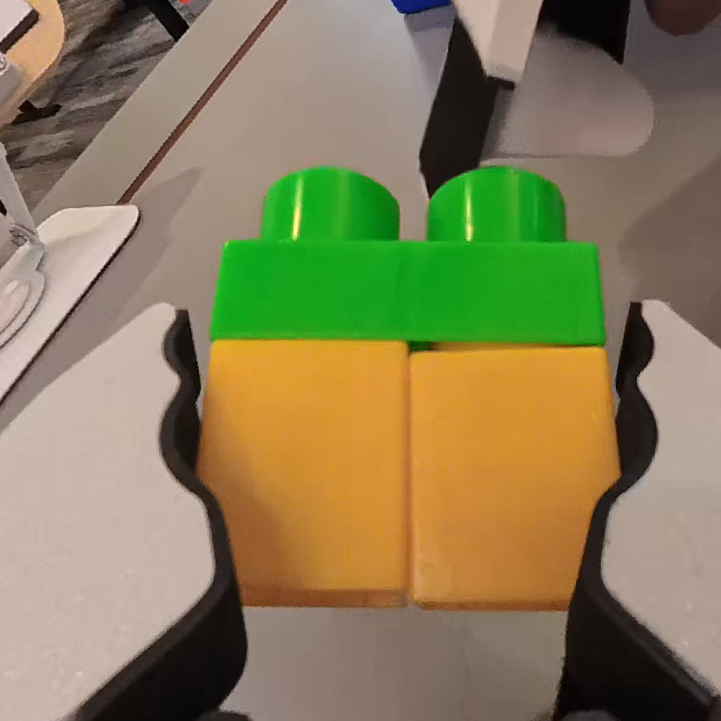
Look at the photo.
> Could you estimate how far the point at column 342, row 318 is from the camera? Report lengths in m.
0.115 m.
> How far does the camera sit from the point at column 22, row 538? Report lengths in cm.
8.0 cm.
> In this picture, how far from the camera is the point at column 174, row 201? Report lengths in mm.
513 mm.
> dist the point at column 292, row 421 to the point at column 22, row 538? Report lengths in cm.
4.1 cm.
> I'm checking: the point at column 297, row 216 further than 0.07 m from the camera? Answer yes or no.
Yes.
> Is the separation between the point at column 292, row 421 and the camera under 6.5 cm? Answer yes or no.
No.
